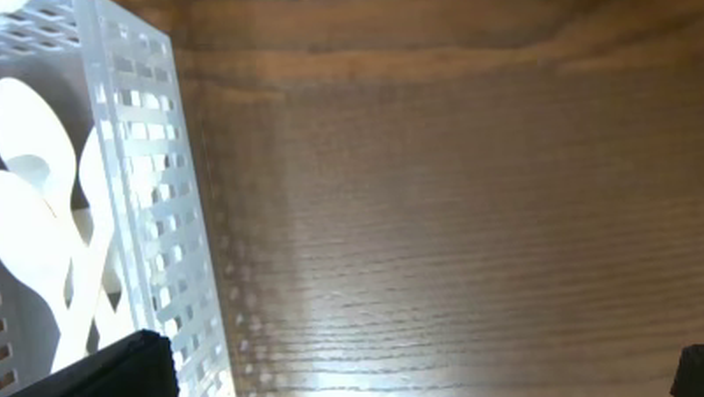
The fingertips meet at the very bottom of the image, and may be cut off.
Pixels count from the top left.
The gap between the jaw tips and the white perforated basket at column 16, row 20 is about 0.23 meters.
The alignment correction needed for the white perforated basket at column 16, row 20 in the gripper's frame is 0.17 meters left and 0.03 meters up.
